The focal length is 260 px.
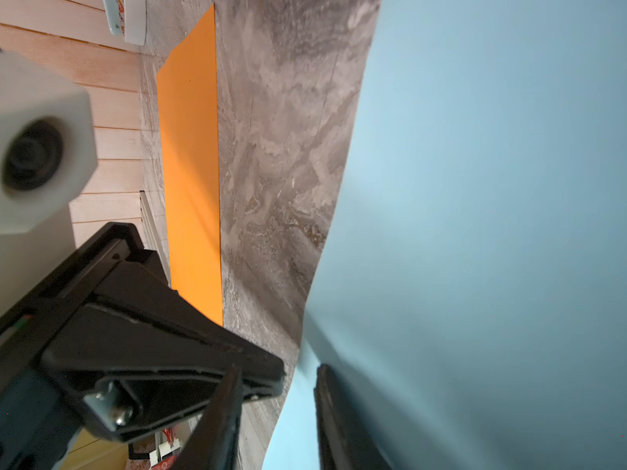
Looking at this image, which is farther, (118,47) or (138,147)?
(138,147)

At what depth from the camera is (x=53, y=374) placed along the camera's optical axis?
0.249 ft

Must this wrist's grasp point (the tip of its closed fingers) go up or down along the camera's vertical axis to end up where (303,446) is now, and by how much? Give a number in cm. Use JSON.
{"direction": "down", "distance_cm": 4.7}

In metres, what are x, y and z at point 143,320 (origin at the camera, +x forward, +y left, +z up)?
(0.091, 0.063, -0.030)

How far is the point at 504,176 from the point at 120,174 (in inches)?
26.71

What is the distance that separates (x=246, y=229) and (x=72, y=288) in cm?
8.3

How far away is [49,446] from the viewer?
86mm

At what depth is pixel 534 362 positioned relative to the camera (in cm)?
5.7

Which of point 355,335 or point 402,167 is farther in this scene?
point 355,335

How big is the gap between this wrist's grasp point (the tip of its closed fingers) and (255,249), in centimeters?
6.8

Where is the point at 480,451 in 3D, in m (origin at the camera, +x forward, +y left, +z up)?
(0.067, -0.038, -0.047)

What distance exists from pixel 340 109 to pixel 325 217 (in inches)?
1.34

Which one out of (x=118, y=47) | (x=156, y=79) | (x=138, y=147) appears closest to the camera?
(x=156, y=79)

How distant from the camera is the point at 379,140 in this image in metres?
0.076

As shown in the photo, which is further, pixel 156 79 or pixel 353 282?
pixel 156 79

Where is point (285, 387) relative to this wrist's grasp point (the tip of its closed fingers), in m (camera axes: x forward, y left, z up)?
(0.042, 0.004, -0.025)

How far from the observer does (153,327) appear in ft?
0.297

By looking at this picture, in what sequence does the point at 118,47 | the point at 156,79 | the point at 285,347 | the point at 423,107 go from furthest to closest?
the point at 118,47, the point at 156,79, the point at 285,347, the point at 423,107

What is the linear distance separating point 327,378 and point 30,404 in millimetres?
93

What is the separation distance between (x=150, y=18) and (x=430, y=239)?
1.282ft

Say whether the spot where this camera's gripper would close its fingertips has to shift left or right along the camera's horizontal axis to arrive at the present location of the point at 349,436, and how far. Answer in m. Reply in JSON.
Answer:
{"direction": "right", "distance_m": 0.020}

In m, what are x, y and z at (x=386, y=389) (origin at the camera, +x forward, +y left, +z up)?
(0.086, -0.022, -0.045)

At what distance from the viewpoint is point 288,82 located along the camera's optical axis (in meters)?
0.103

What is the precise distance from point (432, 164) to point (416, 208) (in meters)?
0.010

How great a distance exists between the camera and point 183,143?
233 mm

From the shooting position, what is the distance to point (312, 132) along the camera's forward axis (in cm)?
9.6

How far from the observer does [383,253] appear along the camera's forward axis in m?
0.081
